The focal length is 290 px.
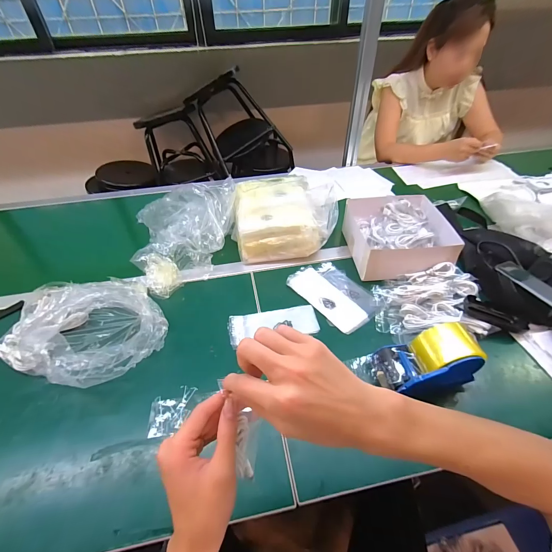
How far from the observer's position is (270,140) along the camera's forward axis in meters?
1.733

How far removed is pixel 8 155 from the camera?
1.454 metres

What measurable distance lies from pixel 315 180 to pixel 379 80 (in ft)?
1.836

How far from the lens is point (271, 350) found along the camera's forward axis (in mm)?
246

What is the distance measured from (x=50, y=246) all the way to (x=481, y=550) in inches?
98.92

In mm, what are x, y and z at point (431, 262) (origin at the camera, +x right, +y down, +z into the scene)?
(340, -29, 641)

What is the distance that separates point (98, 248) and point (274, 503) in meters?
2.040

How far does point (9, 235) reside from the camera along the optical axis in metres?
1.694

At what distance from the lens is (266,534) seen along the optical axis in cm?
81.4

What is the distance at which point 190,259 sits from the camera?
0.683 m

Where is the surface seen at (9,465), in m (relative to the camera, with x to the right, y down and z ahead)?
(-0.392, 0.279, 0.432)

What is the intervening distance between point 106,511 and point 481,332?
0.654 m

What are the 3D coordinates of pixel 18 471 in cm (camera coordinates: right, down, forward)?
(-37.3, 28.3, 42.6)

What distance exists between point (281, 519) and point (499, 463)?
0.781 m

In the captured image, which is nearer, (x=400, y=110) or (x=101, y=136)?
(x=400, y=110)

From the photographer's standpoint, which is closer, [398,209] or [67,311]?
[67,311]

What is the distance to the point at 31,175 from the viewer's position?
1521 millimetres

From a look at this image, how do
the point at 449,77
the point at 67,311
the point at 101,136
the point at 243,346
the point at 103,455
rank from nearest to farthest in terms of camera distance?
the point at 243,346
the point at 103,455
the point at 67,311
the point at 449,77
the point at 101,136

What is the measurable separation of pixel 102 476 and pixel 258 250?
0.486m

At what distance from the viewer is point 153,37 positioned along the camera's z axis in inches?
57.21

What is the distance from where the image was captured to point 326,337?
0.562 metres

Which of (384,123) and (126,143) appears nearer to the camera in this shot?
(384,123)

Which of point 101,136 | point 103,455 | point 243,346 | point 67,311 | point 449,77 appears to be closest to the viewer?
point 243,346
